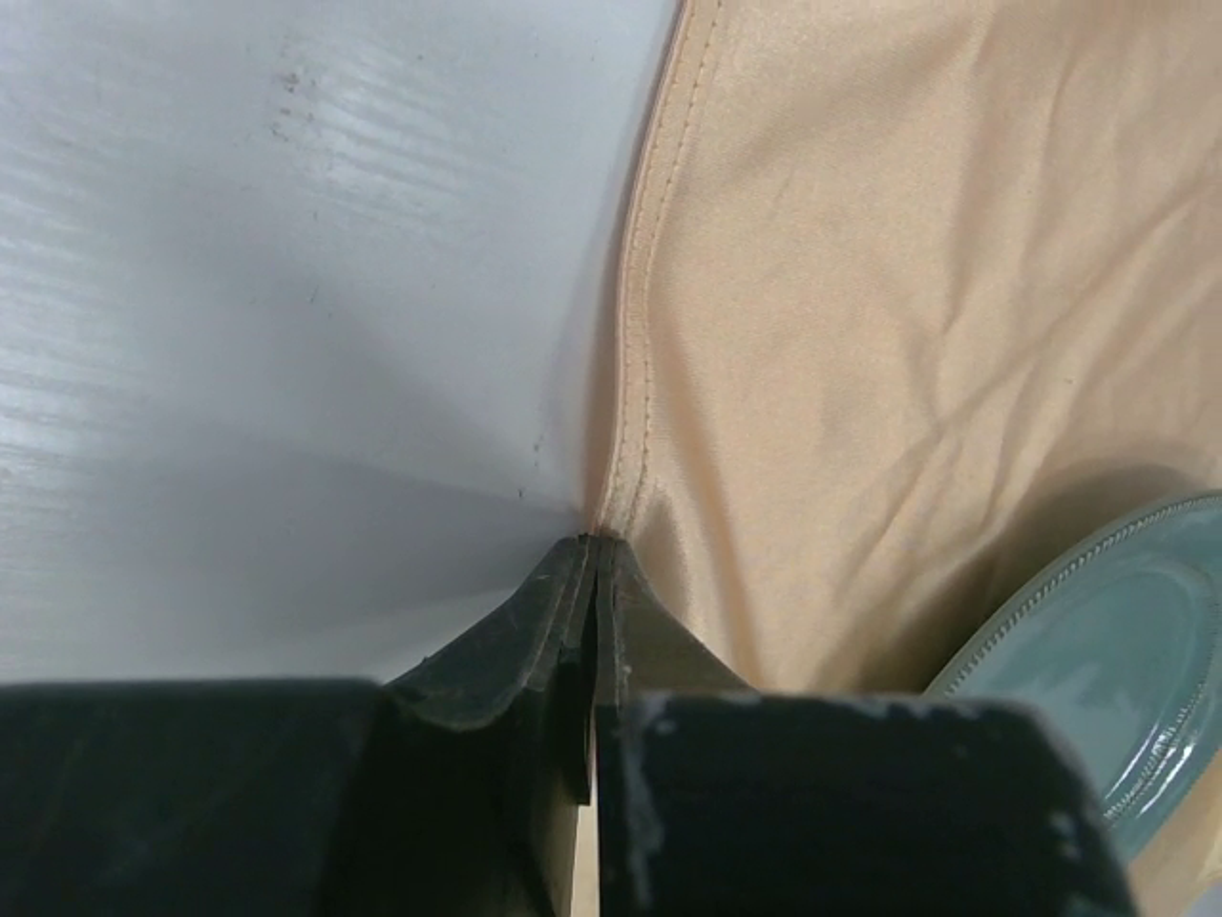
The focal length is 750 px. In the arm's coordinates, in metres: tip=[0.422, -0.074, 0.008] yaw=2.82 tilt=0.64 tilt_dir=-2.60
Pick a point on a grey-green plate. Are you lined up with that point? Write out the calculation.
Grey-green plate: pixel (1110, 644)
Where the gripper would land, going straight down: (592, 542)
Gap right in the image ≈ 0.187 m
Gap up in the image ≈ -0.083 m
Image right, in the arm's axes = (cos(yaw), sin(yaw)) = (cos(2.82), sin(2.82)) = (-0.949, 0.316)
Image up, in the arm's axes = (-sin(yaw), cos(yaw)) = (-0.316, -0.949)
Move = gap right · image right + gap up · image up = 0.187 · (-0.949, 0.316) + (-0.083) · (-0.316, -0.949) = (-0.151, 0.138) m
Goal = tip + move = (0.422, -0.074) + (-0.151, 0.138) = (0.271, 0.064) m
Distance to move = √((-0.151)² + 0.138²) = 0.205 m
Lined up (within 0.02 m)? 0.205 ≥ 0.02, so no
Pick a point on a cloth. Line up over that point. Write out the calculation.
Cloth: pixel (919, 316)
Where the gripper would land, going straight down: (592, 542)
Gap right in the image ≈ 0.081 m
Gap up in the image ≈ 0.038 m
Image right, in the arm's axes = (cos(yaw), sin(yaw)) = (cos(2.82), sin(2.82)) = (-0.949, 0.316)
Image up, in the arm's axes = (-sin(yaw), cos(yaw)) = (-0.316, -0.949)
Move = gap right · image right + gap up · image up = 0.081 · (-0.949, 0.316) + 0.038 · (-0.316, -0.949) = (-0.089, -0.010) m
Goal = tip + move = (0.422, -0.074) + (-0.089, -0.010) = (0.333, -0.084) m
Distance to move = √((-0.089)² + (-0.010)²) = 0.090 m
Lined up before moving (within 0.02 m)? 0.090 ≥ 0.02, so no
